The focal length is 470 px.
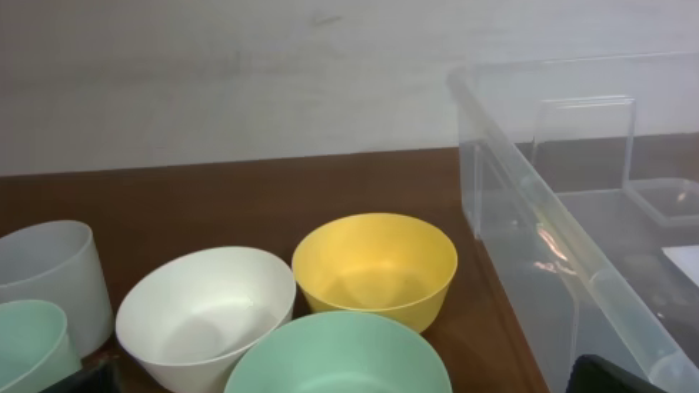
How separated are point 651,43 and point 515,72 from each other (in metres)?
0.25

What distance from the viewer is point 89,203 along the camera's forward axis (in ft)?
1.81

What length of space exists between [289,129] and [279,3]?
15.1 centimetres

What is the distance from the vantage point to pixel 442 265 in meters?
0.35

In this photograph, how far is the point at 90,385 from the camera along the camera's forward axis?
82 millimetres

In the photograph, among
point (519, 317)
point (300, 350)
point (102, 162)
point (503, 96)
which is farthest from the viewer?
point (102, 162)

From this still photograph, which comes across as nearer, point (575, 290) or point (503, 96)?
point (575, 290)

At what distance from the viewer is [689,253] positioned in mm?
378

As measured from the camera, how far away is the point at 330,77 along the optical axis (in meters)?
0.58

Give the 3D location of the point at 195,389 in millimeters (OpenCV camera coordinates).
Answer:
(-94, 117, 277)

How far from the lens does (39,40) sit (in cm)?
55.8

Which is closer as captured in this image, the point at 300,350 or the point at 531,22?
the point at 300,350

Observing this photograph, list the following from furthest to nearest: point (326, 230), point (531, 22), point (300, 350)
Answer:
point (531, 22) → point (326, 230) → point (300, 350)

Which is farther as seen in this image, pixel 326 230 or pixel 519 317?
pixel 326 230

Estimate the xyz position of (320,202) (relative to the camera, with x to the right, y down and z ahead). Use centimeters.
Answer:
(-3.1, 0.7, 51.3)

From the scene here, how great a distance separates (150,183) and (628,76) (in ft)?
1.79

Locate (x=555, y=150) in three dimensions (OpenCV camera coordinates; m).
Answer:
(0.210, -0.046, 0.473)

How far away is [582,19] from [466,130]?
27.3 cm

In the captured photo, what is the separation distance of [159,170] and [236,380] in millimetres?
443

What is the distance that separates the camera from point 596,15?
0.55m

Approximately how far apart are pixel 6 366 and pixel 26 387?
0.07 meters

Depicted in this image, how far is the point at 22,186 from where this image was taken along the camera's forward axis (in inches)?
24.20

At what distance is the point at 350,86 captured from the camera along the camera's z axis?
0.58 metres
